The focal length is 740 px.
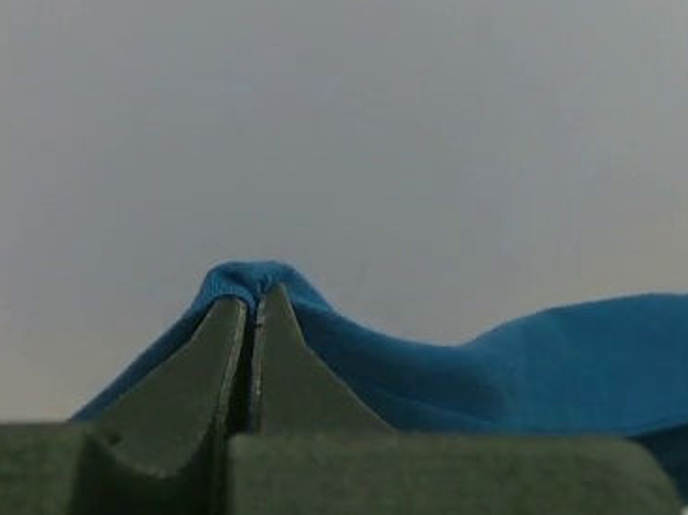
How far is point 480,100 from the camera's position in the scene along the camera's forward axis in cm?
55.7

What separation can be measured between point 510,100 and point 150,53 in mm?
285

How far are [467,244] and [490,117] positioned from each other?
0.127 metres

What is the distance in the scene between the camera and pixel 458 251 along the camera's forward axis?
25.76 inches

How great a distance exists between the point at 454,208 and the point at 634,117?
0.181 metres

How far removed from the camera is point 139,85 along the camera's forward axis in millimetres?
428

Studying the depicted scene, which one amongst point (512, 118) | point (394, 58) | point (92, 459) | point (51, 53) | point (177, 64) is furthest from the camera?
point (512, 118)

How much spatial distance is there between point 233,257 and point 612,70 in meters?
0.339

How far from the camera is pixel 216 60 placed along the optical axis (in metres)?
0.441

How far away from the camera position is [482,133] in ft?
1.904

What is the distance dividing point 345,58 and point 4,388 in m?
0.342

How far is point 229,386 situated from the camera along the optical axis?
0.093m

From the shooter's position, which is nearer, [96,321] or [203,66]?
[203,66]

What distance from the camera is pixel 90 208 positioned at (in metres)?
0.466

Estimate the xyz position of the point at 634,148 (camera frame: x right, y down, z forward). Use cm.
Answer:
(25.9, -9.8, 67.2)

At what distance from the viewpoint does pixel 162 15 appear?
1.338 ft

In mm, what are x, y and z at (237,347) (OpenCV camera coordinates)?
(-16, 13, 107)

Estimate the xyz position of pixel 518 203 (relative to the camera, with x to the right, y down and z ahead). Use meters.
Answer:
(0.150, -0.048, 0.648)

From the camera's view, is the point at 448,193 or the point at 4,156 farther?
the point at 448,193

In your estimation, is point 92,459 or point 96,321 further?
point 96,321

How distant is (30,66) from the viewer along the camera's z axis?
39.2 centimetres

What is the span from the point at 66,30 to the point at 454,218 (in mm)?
353

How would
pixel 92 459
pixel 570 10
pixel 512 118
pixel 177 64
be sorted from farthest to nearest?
1. pixel 512 118
2. pixel 570 10
3. pixel 177 64
4. pixel 92 459
